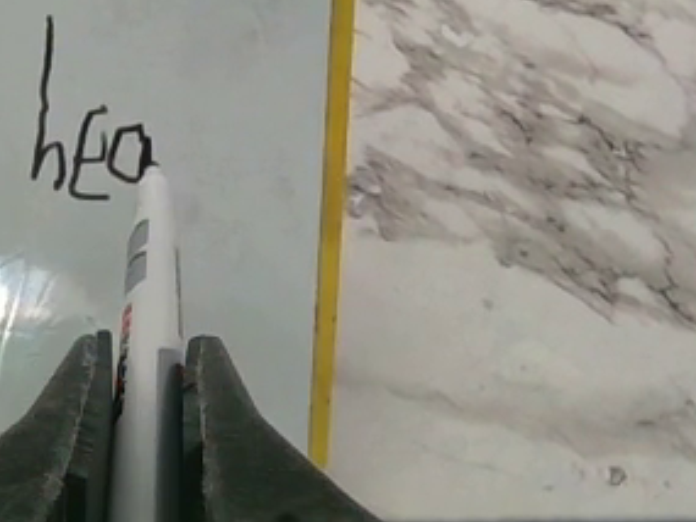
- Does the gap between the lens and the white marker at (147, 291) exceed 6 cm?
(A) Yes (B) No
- A
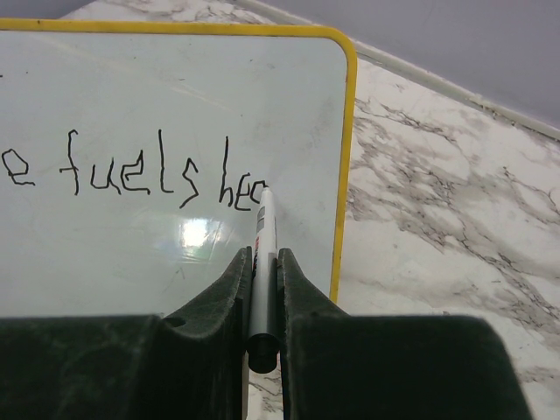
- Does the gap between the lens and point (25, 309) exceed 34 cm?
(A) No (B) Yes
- A
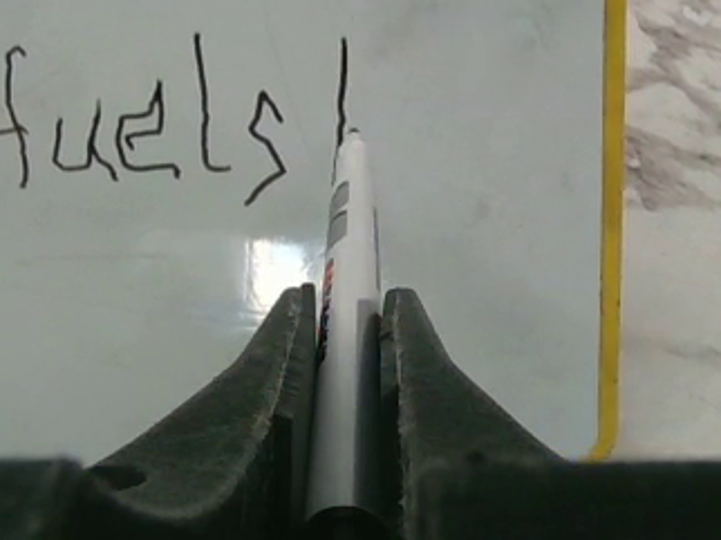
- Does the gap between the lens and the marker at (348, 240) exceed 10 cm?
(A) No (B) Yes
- B
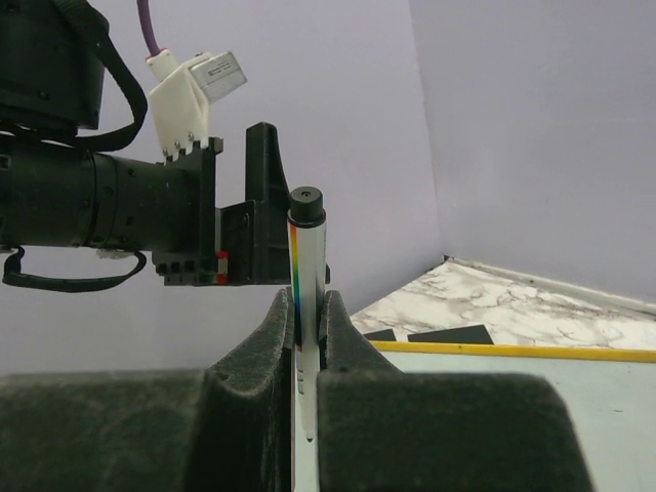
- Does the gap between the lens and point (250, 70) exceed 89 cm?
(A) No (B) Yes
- A
